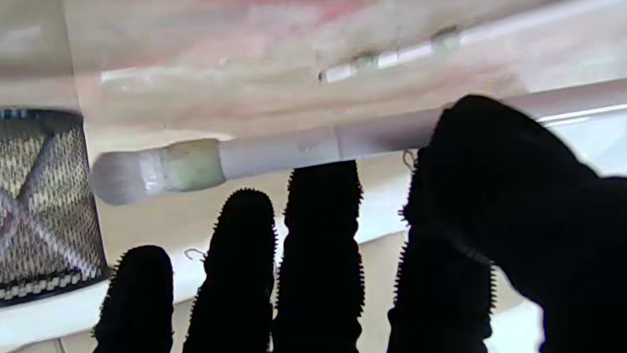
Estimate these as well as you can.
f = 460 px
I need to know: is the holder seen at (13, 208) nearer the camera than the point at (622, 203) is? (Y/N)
N
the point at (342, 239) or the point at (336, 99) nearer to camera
the point at (342, 239)
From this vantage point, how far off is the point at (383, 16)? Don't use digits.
twenty centimetres
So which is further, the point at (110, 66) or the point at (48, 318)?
the point at (48, 318)
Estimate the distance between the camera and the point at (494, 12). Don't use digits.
twenty-two centimetres
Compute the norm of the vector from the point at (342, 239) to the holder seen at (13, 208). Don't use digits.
twenty centimetres
